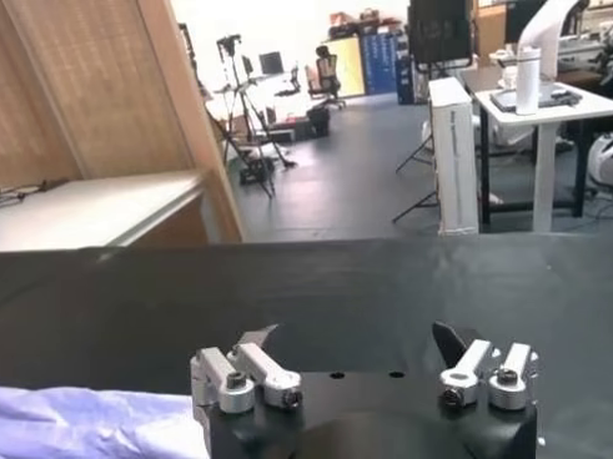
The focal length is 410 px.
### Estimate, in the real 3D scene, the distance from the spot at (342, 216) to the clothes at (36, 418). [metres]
2.53 metres

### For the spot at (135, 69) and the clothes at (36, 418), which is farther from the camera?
the spot at (135, 69)

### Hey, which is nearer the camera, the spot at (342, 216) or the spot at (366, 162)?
the spot at (342, 216)

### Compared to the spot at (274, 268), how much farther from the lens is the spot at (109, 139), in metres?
1.06 metres

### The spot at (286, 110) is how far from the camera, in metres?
5.52 metres

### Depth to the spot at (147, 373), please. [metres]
0.52 metres

